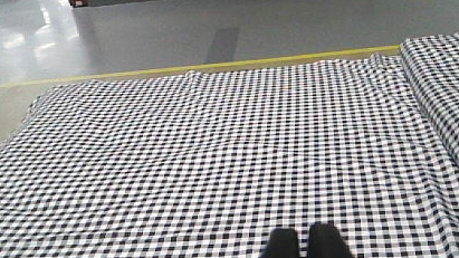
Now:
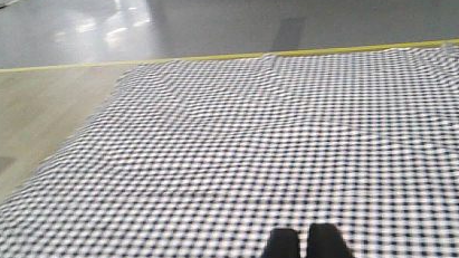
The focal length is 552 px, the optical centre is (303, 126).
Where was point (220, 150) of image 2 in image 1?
[136, 180]
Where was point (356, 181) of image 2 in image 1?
[281, 208]
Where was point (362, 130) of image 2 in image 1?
[288, 150]
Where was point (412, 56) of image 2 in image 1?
[341, 68]
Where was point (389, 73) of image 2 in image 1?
[317, 87]
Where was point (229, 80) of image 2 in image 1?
[150, 101]
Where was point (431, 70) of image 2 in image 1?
[360, 83]
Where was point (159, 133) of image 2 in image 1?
[69, 165]
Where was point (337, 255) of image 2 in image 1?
on the gripper
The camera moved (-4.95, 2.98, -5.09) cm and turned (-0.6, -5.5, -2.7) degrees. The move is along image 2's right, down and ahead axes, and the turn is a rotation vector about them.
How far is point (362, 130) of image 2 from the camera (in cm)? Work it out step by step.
Same point in image 1: (288, 150)
Lens distortion: small
With the camera's turn undone = (288, 150) rotated by (0.6, 5.5, 2.7) degrees = (340, 145)
Shift in x = 340 - 362 = -22 px
Pixels from centre = 340 - 303 = 37 px
Depth = (focal length * move right - pixels from centre * move ahead) / shift = (552 * (-4.95) - 37 * (-5.09)) / (-22) = (-2732.4 - (-188.33)) / (-22) = -2544.07 / (-22) = 115.6 cm
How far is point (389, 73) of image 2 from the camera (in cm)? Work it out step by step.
Same point in image 1: (317, 87)
Lens distortion: small
With the camera's turn undone = (317, 87) rotated by (0.6, 5.5, 2.7) degrees = (372, 83)
Shift in x = 372 - 389 = -17 px
Pixels from centre = 372 - 303 = 69 px
Depth = (focal length * move right - pixels from centre * move ahead) / shift = (552 * (-4.95) - 69 * (-5.09)) / (-17) = (-2732.4 - (-351.21)) / (-17) = -2381.19 / (-17) = 140.1 cm
